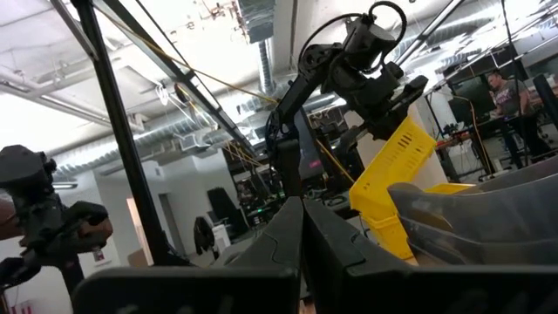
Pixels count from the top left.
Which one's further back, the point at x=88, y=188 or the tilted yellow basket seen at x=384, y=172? The point at x=88, y=188
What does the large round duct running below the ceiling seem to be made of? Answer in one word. Metal
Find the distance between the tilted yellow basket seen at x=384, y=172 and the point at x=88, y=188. 5.2 meters
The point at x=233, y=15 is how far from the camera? 2.7 meters
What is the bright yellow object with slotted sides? A plastic basket
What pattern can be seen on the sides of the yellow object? Rows of slots
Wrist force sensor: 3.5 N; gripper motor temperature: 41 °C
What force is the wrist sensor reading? The wrist force sensor is reading 3.5 N.
